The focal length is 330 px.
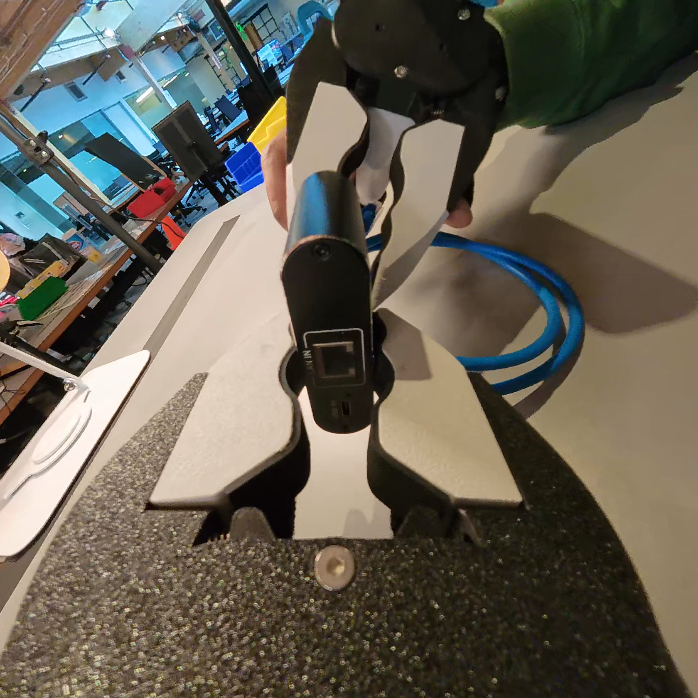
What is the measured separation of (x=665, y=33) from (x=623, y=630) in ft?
1.18

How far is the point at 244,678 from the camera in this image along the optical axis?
41 millimetres

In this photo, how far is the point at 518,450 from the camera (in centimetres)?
7.4

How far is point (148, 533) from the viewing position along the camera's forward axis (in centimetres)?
5.7

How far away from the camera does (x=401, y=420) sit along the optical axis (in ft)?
0.26

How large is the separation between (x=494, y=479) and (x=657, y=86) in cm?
36.1

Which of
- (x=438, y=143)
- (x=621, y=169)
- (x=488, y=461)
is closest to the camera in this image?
(x=488, y=461)

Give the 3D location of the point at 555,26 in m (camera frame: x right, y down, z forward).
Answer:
(0.134, -0.211, 0.217)

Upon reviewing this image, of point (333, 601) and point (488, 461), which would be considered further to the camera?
point (488, 461)

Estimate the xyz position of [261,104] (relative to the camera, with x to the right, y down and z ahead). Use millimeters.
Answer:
(-485, -1344, 1773)

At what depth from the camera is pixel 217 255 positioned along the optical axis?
536 mm

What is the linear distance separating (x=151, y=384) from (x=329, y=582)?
1.234 ft

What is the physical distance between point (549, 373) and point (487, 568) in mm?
132

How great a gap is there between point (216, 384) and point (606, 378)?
0.536 feet

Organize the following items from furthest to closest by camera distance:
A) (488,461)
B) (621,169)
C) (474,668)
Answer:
(621,169)
(488,461)
(474,668)

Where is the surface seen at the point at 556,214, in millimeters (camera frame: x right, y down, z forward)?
(141, -93, 231)

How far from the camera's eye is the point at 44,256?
309.9 cm

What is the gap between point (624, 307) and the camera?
0.17 metres

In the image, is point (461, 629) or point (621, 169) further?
point (621, 169)

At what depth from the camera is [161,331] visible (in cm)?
44.5

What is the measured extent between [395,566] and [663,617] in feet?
0.37

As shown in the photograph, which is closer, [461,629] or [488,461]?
[461,629]

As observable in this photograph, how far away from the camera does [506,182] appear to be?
28.1 cm
